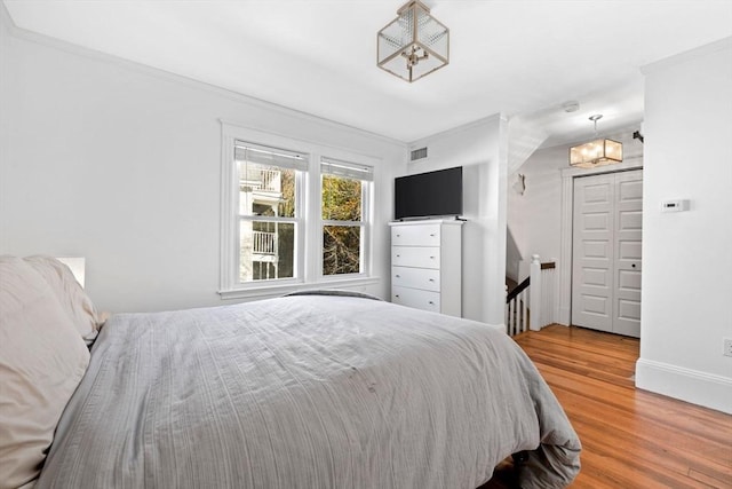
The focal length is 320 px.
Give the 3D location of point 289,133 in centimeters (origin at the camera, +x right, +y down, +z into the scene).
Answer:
(-80, -116, 339)

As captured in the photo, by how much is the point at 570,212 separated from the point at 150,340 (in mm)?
5042

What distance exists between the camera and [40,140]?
87.0 inches

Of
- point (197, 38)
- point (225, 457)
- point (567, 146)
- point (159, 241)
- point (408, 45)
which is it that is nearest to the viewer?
point (225, 457)

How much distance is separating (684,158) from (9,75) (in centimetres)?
473

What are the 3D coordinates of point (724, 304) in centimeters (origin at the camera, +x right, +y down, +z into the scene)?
(248, 41, 223)

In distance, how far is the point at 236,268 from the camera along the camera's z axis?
121 inches

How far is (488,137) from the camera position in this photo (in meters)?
3.61

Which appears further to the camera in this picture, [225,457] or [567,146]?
[567,146]

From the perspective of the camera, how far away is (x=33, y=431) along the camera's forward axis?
2.12 feet

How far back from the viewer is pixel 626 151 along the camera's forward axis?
407cm

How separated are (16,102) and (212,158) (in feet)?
3.98

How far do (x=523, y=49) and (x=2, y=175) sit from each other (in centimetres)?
358

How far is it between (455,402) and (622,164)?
4448mm

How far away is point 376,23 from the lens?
2.04m

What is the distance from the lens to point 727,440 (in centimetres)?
185

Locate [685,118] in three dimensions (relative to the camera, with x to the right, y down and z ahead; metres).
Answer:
(2.39, -0.94, 2.41)

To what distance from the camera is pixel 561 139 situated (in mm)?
4359

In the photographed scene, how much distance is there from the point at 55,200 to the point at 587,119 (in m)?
5.02

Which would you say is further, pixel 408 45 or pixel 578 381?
pixel 578 381

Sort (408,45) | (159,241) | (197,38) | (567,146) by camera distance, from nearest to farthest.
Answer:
(408,45) < (197,38) < (159,241) < (567,146)

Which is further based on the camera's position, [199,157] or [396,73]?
[199,157]

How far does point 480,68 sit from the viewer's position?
2.57 metres
